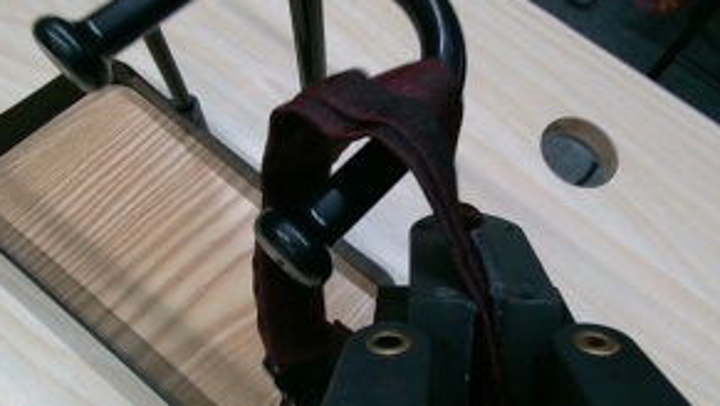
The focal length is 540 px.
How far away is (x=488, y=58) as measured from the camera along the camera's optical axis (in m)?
0.345

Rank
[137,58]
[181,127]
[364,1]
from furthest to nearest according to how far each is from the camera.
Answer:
[364,1] > [137,58] > [181,127]

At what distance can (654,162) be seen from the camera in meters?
0.318

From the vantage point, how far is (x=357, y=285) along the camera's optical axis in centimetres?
26.1

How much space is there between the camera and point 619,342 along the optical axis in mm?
68

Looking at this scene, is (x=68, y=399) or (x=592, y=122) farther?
(x=592, y=122)

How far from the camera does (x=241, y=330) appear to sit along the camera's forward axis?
250 millimetres

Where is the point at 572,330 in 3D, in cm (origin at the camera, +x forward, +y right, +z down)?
(7.1, 3.0, 1.8)

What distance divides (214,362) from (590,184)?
0.232 meters

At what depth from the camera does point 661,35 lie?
1.197m

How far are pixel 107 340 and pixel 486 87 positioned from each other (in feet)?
0.809

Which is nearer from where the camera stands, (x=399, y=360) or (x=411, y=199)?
(x=399, y=360)

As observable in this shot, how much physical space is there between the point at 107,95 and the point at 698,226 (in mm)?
341

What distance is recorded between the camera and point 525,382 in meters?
0.078

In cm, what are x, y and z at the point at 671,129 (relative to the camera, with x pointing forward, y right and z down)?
(33.1, 20.2, -4.8)

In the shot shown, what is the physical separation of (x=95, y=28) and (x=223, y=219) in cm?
18.9

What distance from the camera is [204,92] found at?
1.041 feet

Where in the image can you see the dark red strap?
(379, 132)
